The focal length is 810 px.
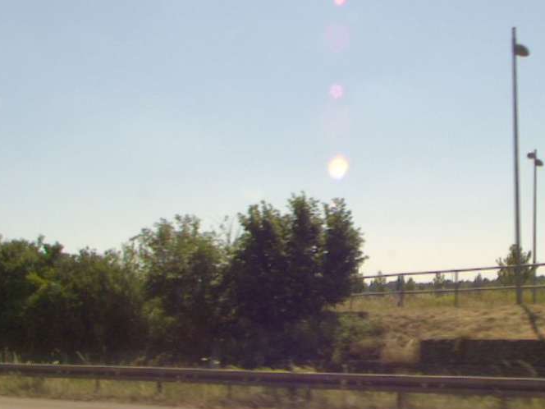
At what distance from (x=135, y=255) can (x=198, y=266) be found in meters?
2.33

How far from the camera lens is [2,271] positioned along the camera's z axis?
87.2ft

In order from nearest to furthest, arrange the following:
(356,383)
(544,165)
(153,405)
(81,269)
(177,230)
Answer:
(356,383) < (153,405) < (177,230) < (81,269) < (544,165)

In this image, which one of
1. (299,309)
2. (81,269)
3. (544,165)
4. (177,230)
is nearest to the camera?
(299,309)

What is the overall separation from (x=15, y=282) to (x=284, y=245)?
33.1 ft

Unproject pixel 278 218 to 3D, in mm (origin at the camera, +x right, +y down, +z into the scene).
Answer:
(191, 360, 21909)

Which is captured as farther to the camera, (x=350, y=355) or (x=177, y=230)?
(x=177, y=230)

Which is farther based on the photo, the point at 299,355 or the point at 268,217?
the point at 268,217

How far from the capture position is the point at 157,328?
23373 mm

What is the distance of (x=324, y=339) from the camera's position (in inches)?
773

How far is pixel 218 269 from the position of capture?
2205cm

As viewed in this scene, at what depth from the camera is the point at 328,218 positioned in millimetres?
21446

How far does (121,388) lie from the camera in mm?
18410

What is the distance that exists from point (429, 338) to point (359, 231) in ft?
14.8

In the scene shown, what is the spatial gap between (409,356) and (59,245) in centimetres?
1425

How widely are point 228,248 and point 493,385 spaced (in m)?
9.87

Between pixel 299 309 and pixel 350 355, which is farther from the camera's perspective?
pixel 299 309

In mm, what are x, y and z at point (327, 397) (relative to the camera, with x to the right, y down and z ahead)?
(1027, 3465, 14853)

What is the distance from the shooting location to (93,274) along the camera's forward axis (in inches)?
987

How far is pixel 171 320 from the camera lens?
23595 mm

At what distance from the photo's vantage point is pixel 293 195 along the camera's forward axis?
2177 centimetres

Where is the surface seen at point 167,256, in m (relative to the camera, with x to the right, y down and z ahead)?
(-2.87, 1.39, 22.39)

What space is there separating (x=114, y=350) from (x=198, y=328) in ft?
9.86
